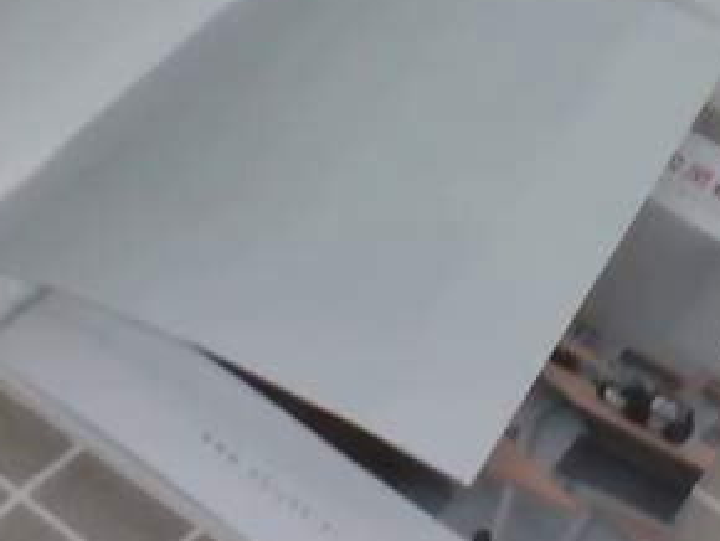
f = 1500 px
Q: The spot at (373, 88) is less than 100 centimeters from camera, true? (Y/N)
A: Y
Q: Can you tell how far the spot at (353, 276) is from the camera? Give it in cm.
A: 53.1 centimeters from the camera.
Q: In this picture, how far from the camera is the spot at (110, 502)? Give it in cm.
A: Looks like 47.4 centimeters.
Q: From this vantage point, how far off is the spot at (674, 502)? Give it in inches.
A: 19.8 inches.
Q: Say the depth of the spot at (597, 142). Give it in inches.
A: Roughly 23.3 inches.
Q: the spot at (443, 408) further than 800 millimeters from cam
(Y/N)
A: N
